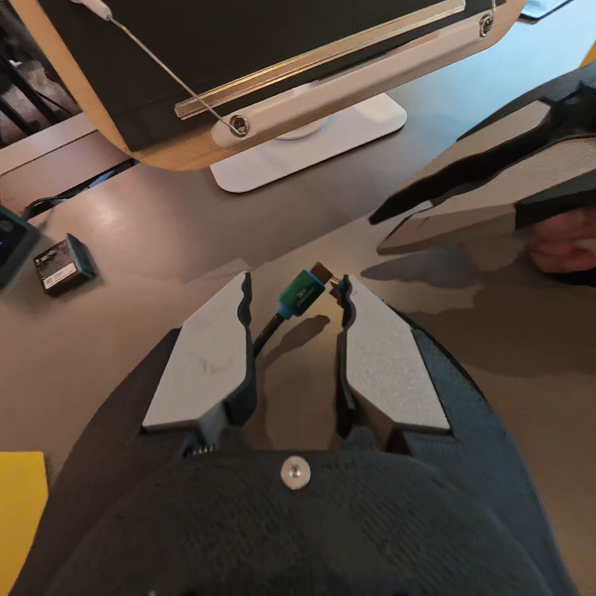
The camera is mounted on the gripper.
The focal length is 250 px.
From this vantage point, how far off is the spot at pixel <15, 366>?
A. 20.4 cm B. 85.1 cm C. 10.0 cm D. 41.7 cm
A.
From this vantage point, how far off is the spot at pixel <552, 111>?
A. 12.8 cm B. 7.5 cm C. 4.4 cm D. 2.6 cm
A.
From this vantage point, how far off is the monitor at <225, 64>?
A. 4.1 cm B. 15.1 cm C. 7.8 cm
B.
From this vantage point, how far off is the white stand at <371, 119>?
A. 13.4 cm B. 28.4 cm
B.
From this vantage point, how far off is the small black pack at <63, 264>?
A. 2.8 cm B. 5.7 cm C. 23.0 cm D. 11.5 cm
C.
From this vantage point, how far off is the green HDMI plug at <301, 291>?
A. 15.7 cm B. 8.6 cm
A.
